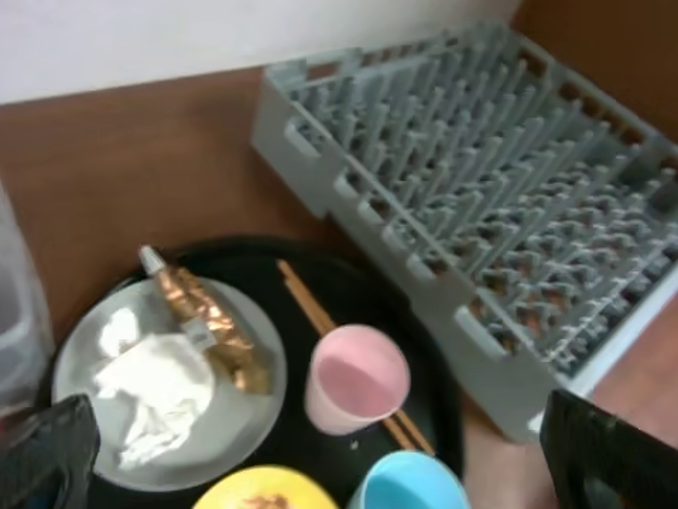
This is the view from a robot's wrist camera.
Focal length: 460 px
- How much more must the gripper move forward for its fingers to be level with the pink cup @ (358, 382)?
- 23.1 cm
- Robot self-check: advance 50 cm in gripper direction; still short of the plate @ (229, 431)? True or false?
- False
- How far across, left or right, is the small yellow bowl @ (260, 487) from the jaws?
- Left: 4.5 cm
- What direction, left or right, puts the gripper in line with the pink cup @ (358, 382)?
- Right
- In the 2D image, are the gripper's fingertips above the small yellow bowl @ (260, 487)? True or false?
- True
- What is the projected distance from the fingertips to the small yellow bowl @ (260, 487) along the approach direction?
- 15.6 cm
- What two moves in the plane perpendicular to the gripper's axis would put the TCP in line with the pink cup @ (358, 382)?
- Right: 3.0 cm, then down: 19.4 cm
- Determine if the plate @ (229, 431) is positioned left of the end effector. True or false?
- True
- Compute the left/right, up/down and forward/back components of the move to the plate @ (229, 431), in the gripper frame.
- Left: 7.9 cm, then down: 23.1 cm, then forward: 21.1 cm
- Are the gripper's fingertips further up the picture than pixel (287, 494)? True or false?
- True
